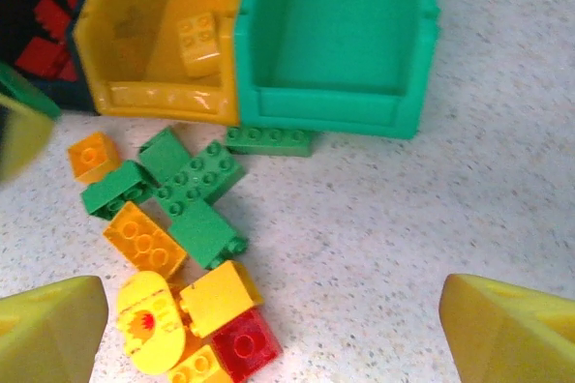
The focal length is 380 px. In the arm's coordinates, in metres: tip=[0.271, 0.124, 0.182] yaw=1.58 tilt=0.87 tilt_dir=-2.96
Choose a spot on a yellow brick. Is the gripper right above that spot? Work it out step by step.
Yellow brick: at (225, 293)
Spot straight below the gripper: (325, 305)
Offset right in the picture ≈ -0.059 m
Offset up in the picture ≈ 0.008 m
Picture right, in the arm's axes = (cos(yaw), sin(yaw)) = (cos(1.58), sin(1.58)) = (-0.009, 1.000)
Picture up, in the arm's axes = (-sin(yaw), cos(yaw)) = (-1.000, -0.009)
Move = offset right × picture right + offset up × picture up = -0.059 × (-0.009, 1.000) + 0.008 × (-1.000, -0.009) = (-0.007, -0.059) m
Target = tip + move = (0.271, 0.124) + (-0.007, -0.059) = (0.264, 0.065) m
Distance to move = √((-0.007)² + (-0.059)²) = 0.059 m
Lined up (within 0.02 m)? 0.059 ≥ 0.02, so no
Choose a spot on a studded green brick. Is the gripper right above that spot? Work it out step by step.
Studded green brick: at (244, 140)
Spot straight below the gripper: (325, 305)
Offset right in the picture ≈ -0.051 m
Offset up in the picture ≈ 0.114 m
Picture right, in the arm's axes = (cos(yaw), sin(yaw)) = (cos(1.58), sin(1.58)) = (-0.009, 1.000)
Picture up, in the arm's axes = (-sin(yaw), cos(yaw)) = (-1.000, -0.009)
Move = offset right × picture right + offset up × picture up = -0.051 × (-0.009, 1.000) + 0.114 × (-1.000, -0.009) = (-0.114, -0.052) m
Target = tip + move = (0.271, 0.124) + (-0.114, -0.052) = (0.157, 0.072) m
Distance to move = √((-0.114)² + (-0.052)²) = 0.125 m
Lined up (within 0.02 m)? 0.125 ≥ 0.02, so no
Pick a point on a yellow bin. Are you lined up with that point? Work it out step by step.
Yellow bin: at (156, 22)
Spot straight below the gripper: (325, 305)
Offset right in the picture ≈ -0.140 m
Offset up in the picture ≈ 0.246 m
Picture right, in the arm's axes = (cos(yaw), sin(yaw)) = (cos(1.58), sin(1.58)) = (-0.009, 1.000)
Picture up, in the arm's axes = (-sin(yaw), cos(yaw)) = (-1.000, -0.009)
Move = offset right × picture right + offset up × picture up = -0.140 × (-0.009, 1.000) + 0.246 × (-1.000, -0.009) = (-0.245, -0.142) m
Target = tip + move = (0.271, 0.124) + (-0.245, -0.142) = (0.026, -0.018) m
Distance to move = √((-0.245)² + (-0.142)²) = 0.283 m
Lined up (within 0.02 m)? 0.283 ≥ 0.02, so no
